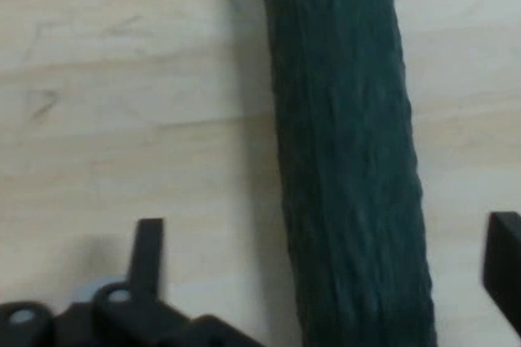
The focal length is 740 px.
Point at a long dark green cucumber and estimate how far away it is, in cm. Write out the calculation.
Position in the image: (351, 184)
Edges: (275, 112), (408, 98)
Span in pixels = √((408 − 275)² + (112 − 98)²) = 134 px
Real span ≈ 3.6 cm
Depth = focal length × real span / span in pixels = 740 × 3.6 / 134 = 19.9 cm
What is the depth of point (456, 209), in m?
0.229
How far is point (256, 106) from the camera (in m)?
0.232
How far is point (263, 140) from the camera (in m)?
0.228
